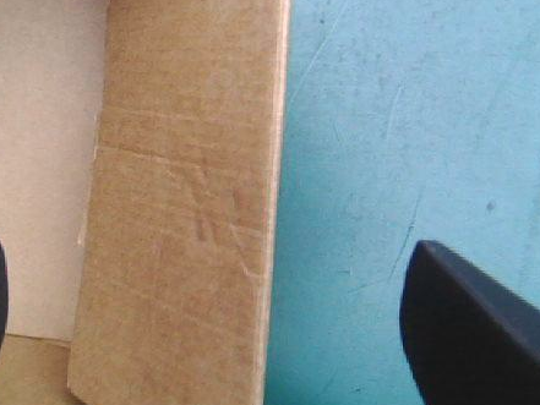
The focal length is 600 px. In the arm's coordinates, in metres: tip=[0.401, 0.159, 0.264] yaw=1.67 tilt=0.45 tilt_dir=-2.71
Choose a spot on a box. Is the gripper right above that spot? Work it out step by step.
Box: at (47, 76)
Going straight down, the gripper lands at: (255, 209)
Offset right in the picture ≈ -0.104 m
Offset up in the picture ≈ 0.064 m
Picture right, in the arm's axes = (cos(yaw), sin(yaw)) = (cos(1.67), sin(1.67)) = (-0.099, 0.995)
Picture up, in the arm's axes = (-sin(yaw), cos(yaw)) = (-0.995, -0.099)
Move = offset right × picture right + offset up × picture up = -0.104 × (-0.099, 0.995) + 0.064 × (-0.995, -0.099) = (-0.053, -0.110) m
Target = tip + move = (0.401, 0.159) + (-0.053, -0.110) = (0.348, 0.049) m
Distance to move = √((-0.053)² + (-0.110)²) = 0.122 m
Lined up (within 0.02 m)? 0.122 ≥ 0.02, so no
